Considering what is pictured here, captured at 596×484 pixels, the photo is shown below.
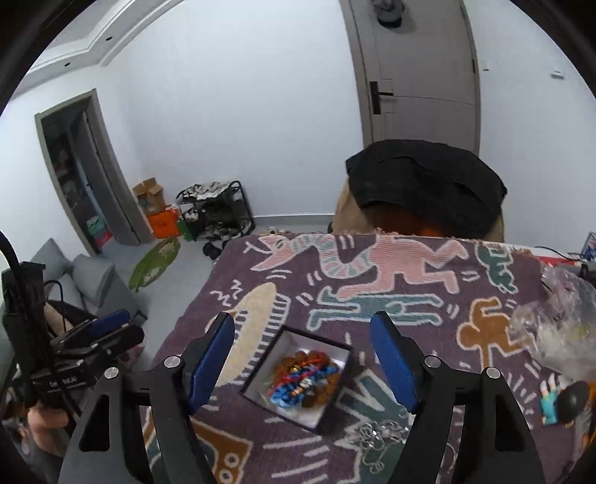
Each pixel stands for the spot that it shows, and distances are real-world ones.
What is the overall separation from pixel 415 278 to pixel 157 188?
2520 millimetres

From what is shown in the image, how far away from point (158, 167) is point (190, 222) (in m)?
0.725

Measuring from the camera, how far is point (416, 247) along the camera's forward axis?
0.413m

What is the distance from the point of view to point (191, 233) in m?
2.061

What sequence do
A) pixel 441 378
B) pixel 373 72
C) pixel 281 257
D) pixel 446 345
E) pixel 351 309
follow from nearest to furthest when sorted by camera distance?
pixel 441 378
pixel 446 345
pixel 351 309
pixel 281 257
pixel 373 72

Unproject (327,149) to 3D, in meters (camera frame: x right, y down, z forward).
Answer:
(0.187, -0.760, 1.507)

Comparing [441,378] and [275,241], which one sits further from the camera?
[275,241]

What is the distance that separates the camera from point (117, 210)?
6.747 feet

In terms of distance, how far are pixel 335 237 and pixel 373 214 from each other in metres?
0.195

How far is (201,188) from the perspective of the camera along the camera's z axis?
1759mm

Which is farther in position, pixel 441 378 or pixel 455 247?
pixel 455 247

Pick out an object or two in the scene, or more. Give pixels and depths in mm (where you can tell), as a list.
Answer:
- beads [303,379]: 250 mm
- small figurine [562,404]
- box [259,368]: 266 mm

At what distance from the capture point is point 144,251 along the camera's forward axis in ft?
7.293

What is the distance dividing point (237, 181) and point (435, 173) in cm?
162.3

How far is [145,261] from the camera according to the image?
2.036 m

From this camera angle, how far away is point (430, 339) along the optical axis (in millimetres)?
292

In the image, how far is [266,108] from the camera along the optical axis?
1378 millimetres

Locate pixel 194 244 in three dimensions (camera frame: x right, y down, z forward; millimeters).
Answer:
(-1053, -118, 2077)
